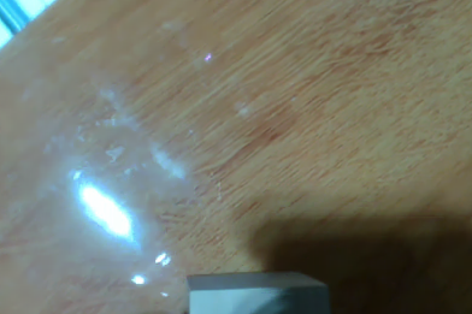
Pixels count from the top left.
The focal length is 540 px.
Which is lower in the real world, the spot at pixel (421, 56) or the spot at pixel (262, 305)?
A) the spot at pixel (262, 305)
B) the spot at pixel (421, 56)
B)
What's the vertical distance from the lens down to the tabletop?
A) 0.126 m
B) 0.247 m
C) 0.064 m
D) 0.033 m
B)
